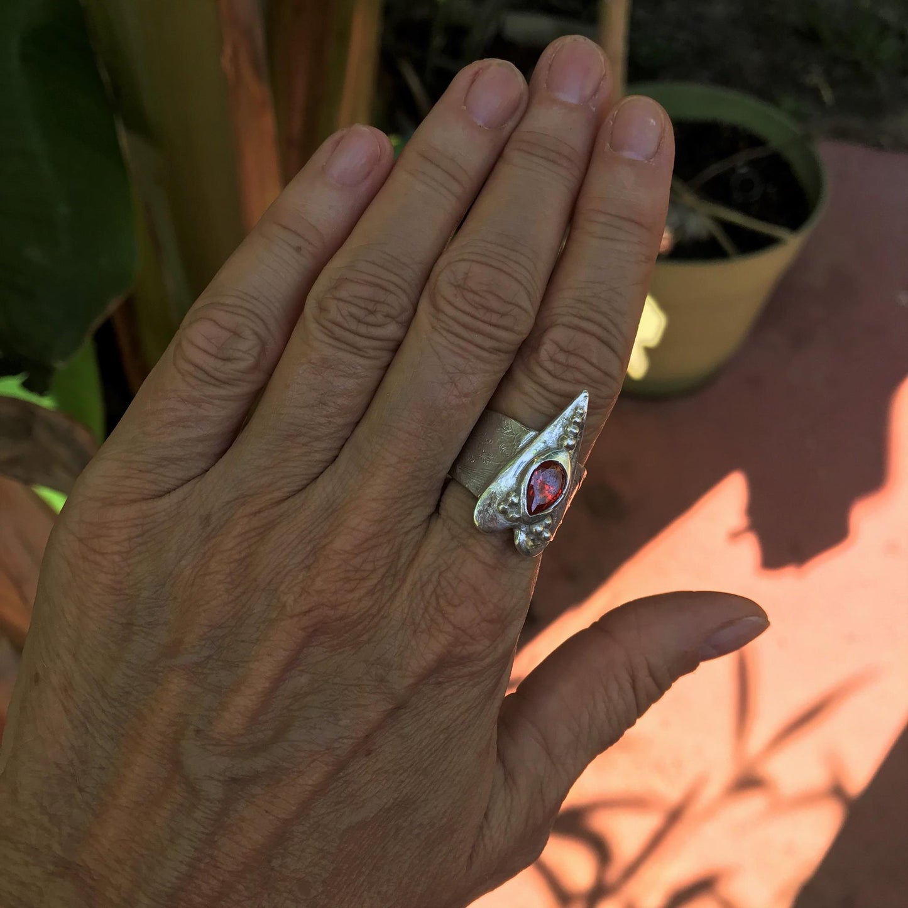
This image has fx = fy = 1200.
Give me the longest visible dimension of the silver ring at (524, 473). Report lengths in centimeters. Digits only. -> 2.7
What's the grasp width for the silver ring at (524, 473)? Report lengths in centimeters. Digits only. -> 1.9
